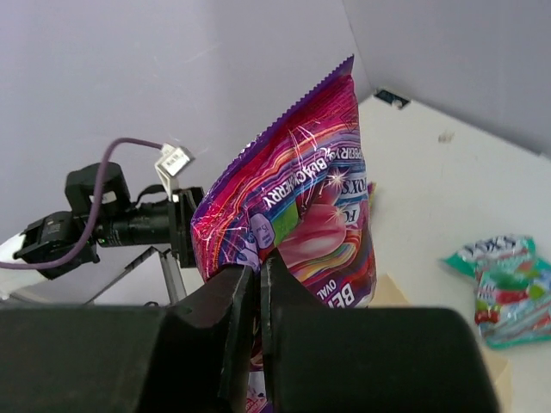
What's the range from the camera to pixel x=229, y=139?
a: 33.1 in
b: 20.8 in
a
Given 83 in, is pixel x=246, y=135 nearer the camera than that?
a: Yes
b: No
a
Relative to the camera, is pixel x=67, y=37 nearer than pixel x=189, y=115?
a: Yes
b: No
a
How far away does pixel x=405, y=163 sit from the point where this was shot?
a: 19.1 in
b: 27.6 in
b
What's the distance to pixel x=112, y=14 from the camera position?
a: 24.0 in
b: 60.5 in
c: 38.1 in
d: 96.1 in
a
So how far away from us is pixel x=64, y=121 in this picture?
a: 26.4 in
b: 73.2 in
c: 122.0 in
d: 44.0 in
a
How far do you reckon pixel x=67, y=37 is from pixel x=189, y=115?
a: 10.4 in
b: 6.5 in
a
